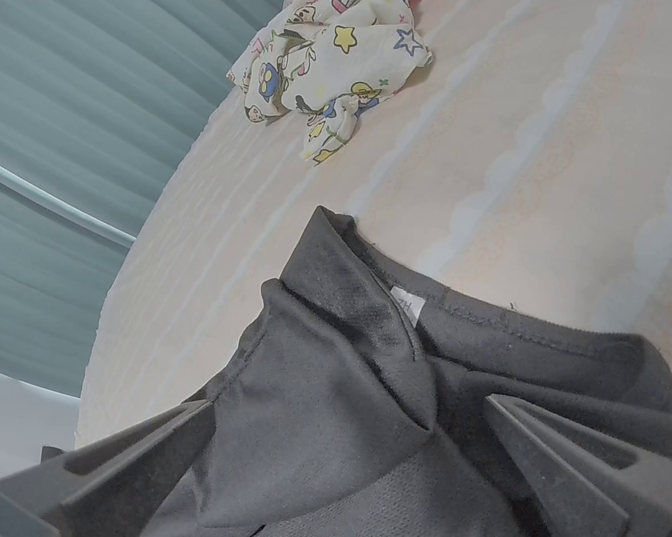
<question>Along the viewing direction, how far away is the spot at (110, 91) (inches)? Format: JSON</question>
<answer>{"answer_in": 41.0}</answer>
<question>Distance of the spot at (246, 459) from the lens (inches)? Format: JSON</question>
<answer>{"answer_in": 5.9}</answer>
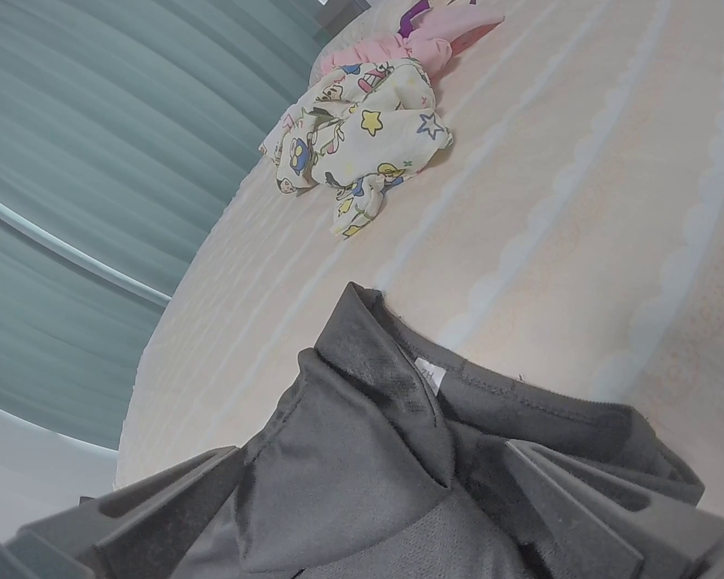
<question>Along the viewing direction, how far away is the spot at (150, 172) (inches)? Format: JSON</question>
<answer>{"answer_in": 46.7}</answer>
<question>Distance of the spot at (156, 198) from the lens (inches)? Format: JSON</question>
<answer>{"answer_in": 49.3}</answer>
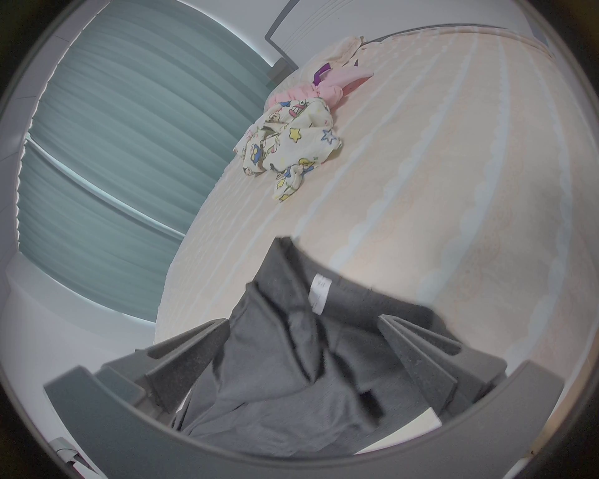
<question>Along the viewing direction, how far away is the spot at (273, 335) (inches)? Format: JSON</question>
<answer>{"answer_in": 5.8}</answer>
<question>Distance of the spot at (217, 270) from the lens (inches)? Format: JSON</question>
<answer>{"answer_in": 13.4}</answer>
